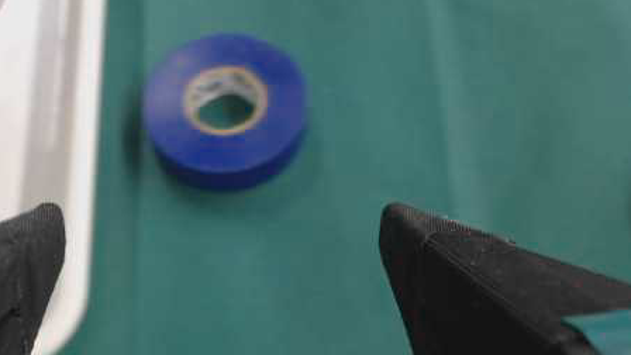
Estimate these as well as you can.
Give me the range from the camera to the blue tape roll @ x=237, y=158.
39.3 centimeters.

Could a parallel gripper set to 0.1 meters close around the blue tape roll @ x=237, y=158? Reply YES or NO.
YES.

